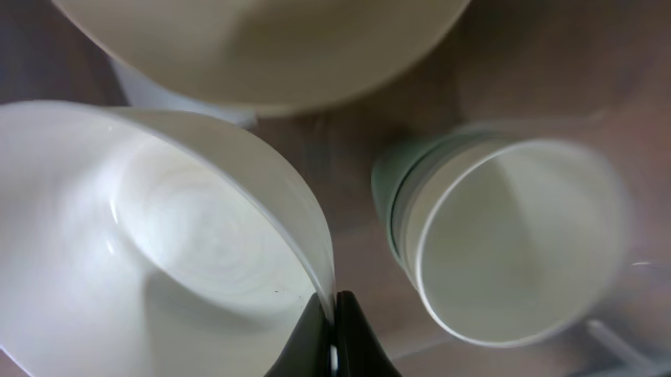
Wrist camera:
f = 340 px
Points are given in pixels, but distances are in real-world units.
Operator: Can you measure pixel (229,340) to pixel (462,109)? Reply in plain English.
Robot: The actual distance between pixel (229,340) and pixel (462,109) is close to 20.0 centimetres.
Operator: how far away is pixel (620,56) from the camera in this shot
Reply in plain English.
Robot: Pixel (620,56) has a depth from the camera of 23.7 centimetres.
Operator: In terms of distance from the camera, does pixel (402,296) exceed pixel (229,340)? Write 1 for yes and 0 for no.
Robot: 1
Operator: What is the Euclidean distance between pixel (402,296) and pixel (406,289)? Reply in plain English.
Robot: The distance of pixel (402,296) from pixel (406,289) is about 0.7 centimetres.
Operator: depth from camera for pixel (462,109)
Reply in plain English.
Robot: The z-distance from the camera to pixel (462,109) is 23.3 centimetres.
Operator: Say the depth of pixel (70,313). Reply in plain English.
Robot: The estimated depth of pixel (70,313) from the camera is 11.8 centimetres.
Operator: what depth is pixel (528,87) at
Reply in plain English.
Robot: The distance between the camera and pixel (528,87) comes out to 23.5 centimetres.
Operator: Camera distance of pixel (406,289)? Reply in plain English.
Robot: Pixel (406,289) sits 26.4 centimetres from the camera.
